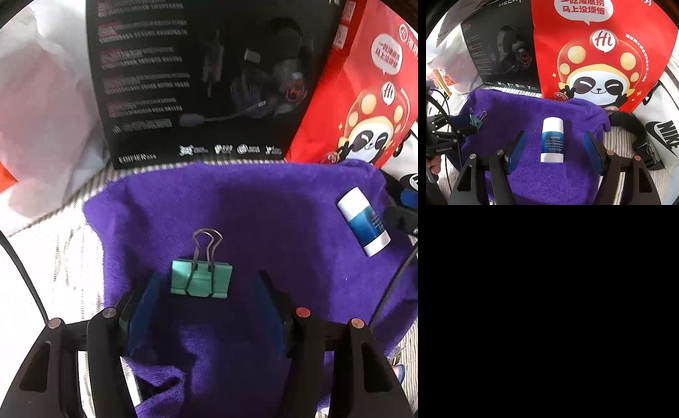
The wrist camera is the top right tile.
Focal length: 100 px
- i need the depth for point (507, 39)
(Unit: cm) Round it. Format: JSON
- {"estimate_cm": 15}
- So how far away from us is the black headset box seen at (501, 52) in this picture? (Unit: cm) Round it. Format: JSON
- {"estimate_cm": 17}
- Does point (560, 48) appear deeper in the image than point (596, 122)? Format: JSON
- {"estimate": false}
